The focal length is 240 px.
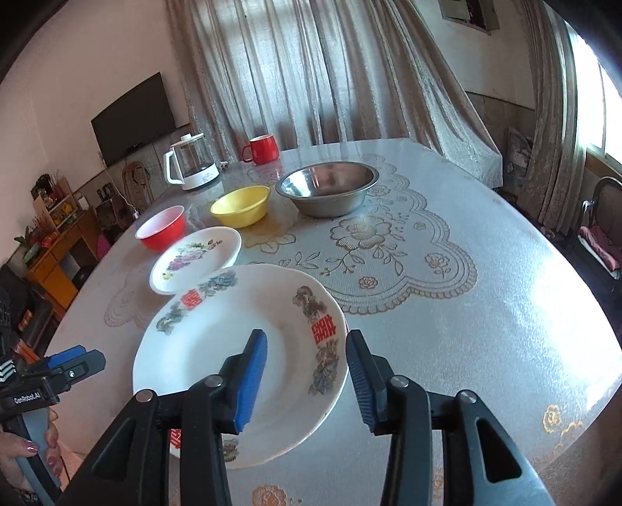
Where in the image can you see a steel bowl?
(327, 191)

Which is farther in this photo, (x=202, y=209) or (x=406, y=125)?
(x=406, y=125)

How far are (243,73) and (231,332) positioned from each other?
1.950 meters

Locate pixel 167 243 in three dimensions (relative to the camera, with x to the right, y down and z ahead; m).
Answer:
(-0.262, -0.053, 0.397)

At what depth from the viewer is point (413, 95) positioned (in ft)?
4.082

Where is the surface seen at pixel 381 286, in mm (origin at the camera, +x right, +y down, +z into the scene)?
(85, 16, 258)

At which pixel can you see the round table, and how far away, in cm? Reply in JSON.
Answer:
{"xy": [467, 311], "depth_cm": 20.7}

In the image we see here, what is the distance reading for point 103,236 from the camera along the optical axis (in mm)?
2088

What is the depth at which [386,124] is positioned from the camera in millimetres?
1479

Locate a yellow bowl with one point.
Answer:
[241, 206]

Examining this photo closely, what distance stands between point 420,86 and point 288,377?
1.874 metres

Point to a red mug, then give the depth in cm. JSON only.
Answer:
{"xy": [262, 150], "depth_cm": 70.1}

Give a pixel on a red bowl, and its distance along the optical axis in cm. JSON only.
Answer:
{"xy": [163, 230], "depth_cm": 37.4}

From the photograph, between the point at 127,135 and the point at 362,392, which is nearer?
the point at 362,392

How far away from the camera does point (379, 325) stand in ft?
0.726

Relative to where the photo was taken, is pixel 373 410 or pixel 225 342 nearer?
pixel 373 410

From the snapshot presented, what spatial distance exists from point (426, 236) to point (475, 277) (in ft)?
0.324

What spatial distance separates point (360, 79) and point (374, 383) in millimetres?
1950

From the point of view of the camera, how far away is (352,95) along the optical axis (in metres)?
1.446

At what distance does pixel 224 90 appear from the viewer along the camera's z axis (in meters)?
1.406

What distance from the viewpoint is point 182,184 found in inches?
25.82

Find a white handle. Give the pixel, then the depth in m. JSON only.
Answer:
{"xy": [167, 169], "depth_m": 0.594}

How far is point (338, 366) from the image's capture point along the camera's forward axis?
15.5 cm
